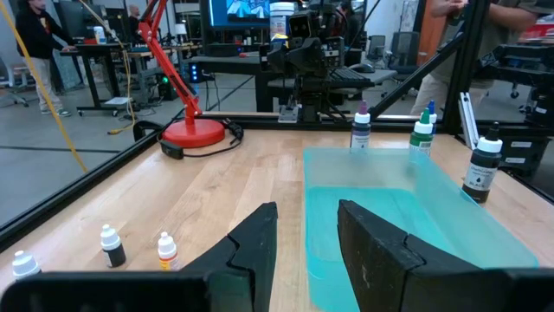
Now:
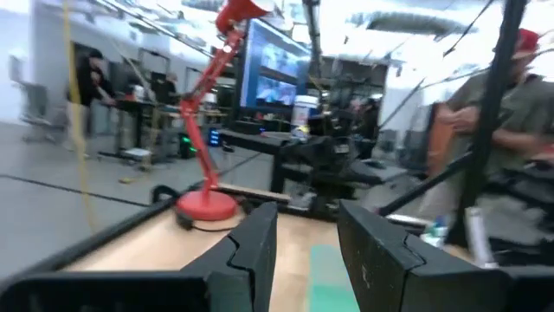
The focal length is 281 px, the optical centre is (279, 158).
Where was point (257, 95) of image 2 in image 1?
[227, 11]
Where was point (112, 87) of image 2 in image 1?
[69, 33]
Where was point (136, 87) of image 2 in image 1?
[94, 29]
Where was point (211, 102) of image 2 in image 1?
[182, 34]
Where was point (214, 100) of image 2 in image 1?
[185, 31]
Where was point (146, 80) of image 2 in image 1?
[103, 17]
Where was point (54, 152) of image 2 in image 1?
[31, 115]
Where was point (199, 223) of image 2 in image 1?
[188, 150]
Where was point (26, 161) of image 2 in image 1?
[4, 129]
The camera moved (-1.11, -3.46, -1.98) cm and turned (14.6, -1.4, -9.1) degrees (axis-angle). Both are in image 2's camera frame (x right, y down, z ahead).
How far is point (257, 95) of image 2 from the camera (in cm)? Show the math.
Match in image 1: (227, 11)
Lens distortion: small
Corrected for the turn = (227, 11) rotated by (-14.6, 1.4, 9.1) degrees = (255, 88)
Disparity in y = 88 - 95 = -7 px, too small to triangulate
Depth ≈ 135.2 cm
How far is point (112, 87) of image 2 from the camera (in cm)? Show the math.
Match in image 1: (69, 33)
Lens distortion: small
Corrected for the turn = (69, 33) rotated by (-14.6, 1.4, 9.1) degrees = (111, 86)
Disparity in x = 111 - 112 = -1 px, too small to triangulate
Depth ≈ 413.1 cm
